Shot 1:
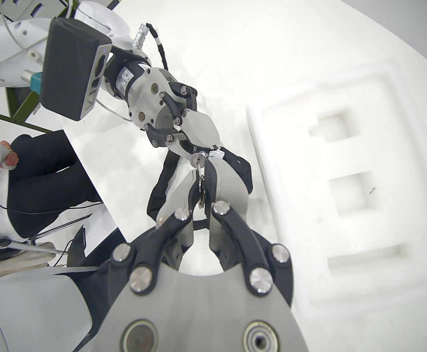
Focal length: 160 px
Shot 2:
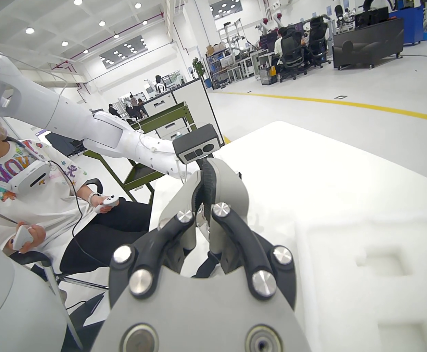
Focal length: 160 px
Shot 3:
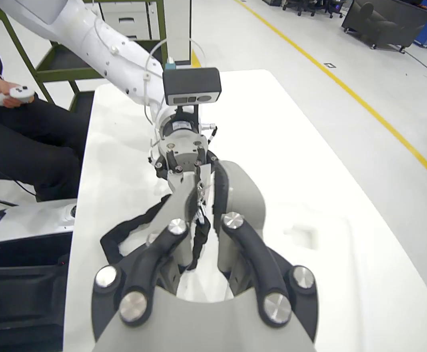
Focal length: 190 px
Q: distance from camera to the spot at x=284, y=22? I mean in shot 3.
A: 288.6 centimeters
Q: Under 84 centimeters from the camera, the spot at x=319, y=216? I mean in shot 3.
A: Yes
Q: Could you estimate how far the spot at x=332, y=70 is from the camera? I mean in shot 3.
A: 211.1 centimeters
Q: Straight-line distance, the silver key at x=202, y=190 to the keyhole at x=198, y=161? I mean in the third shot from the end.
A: 7.1 centimeters
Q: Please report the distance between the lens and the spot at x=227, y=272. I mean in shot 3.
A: 9.2 centimeters
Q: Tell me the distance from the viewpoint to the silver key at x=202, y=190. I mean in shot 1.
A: 11.6 centimeters
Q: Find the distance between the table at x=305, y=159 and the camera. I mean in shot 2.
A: 44.2 centimeters
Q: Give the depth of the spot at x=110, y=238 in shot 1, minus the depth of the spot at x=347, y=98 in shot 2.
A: -134.9 centimeters
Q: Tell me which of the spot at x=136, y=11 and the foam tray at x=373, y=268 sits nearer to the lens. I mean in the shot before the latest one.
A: The foam tray at x=373, y=268
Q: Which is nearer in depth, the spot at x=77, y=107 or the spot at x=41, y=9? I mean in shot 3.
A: The spot at x=41, y=9
